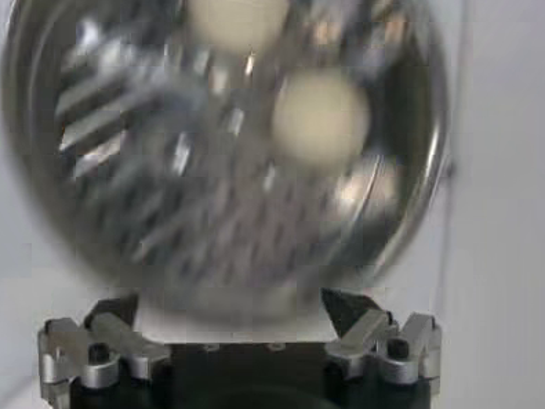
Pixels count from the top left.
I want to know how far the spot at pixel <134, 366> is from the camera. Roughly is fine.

Somewhere near 15 centimeters.

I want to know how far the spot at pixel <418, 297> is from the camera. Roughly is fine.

Somewhere near 58 centimeters.

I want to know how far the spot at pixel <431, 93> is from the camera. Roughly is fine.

Somewhere near 33 centimeters.

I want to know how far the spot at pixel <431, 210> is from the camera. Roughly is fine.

Somewhere near 59 centimeters.

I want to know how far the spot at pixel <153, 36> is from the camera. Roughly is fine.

Somewhere near 32 centimeters.

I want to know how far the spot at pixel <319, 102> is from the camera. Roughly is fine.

Somewhere near 33 centimeters.

